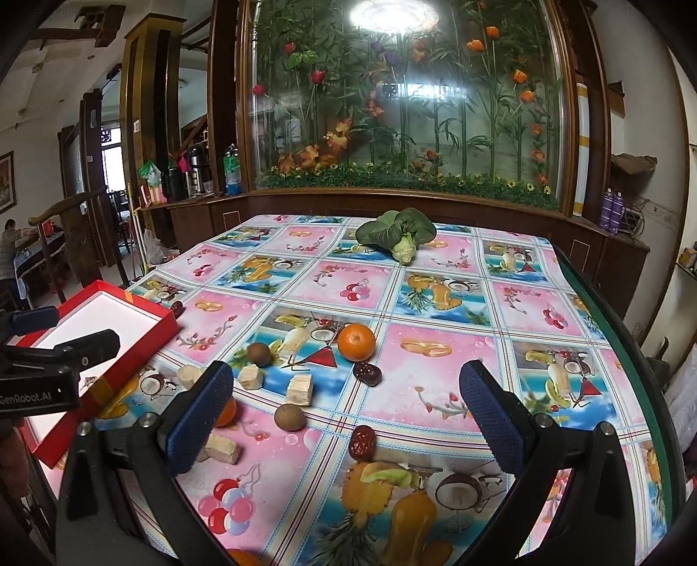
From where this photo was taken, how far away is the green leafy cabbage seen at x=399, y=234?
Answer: 0.439 m, roughly.
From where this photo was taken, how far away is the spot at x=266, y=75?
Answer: 1.149 m, roughly.
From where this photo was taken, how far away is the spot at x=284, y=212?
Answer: 1.451 m, roughly.
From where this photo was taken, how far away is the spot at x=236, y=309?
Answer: 0.337 m, roughly.
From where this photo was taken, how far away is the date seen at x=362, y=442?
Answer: 0.161 m, roughly.
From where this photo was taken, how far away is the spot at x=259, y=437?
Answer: 0.177 m, roughly.
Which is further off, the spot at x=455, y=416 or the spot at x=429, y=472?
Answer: Looks like the spot at x=455, y=416.
